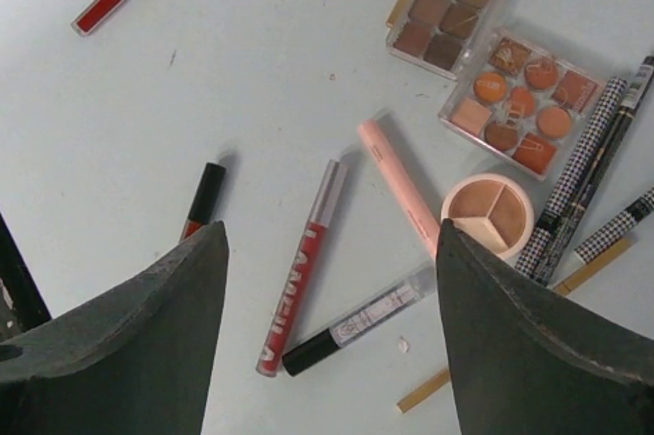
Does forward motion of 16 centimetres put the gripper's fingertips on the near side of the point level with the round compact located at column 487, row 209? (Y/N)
N
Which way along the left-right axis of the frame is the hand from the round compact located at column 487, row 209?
left
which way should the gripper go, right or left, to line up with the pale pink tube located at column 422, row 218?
right
